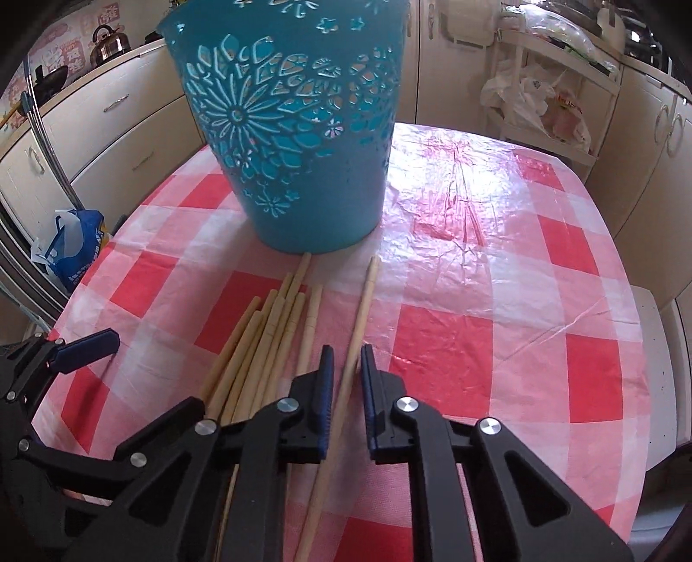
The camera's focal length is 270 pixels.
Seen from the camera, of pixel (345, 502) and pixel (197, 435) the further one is pixel (345, 502).
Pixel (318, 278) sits 0.161 meters from the camera.
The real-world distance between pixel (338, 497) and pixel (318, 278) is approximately 0.122 meters.
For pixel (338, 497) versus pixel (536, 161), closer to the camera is pixel (338, 497).
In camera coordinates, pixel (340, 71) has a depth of 0.079 meters.
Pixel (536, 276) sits 0.150 meters from the camera.
